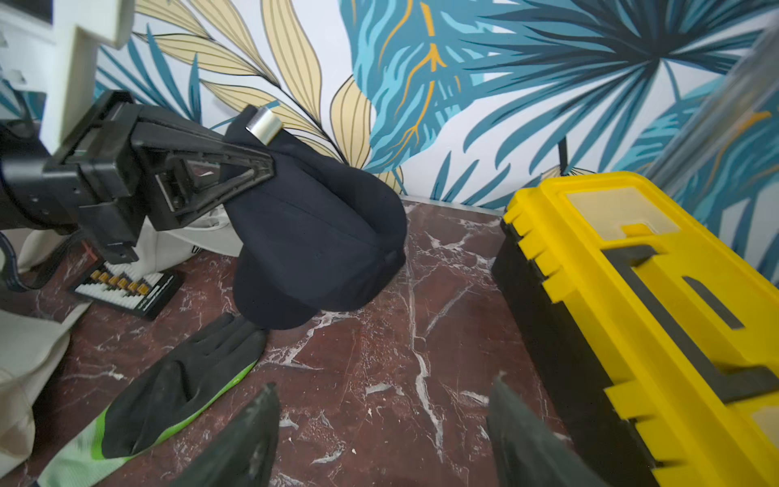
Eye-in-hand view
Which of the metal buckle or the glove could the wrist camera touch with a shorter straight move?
The metal buckle
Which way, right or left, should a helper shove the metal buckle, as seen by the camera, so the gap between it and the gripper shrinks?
Right
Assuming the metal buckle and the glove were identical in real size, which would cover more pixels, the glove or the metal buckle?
The metal buckle
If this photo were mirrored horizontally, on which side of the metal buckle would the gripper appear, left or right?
Left
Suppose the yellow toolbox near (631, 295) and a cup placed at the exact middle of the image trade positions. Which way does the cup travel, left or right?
Right
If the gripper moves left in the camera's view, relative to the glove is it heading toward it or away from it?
Toward it
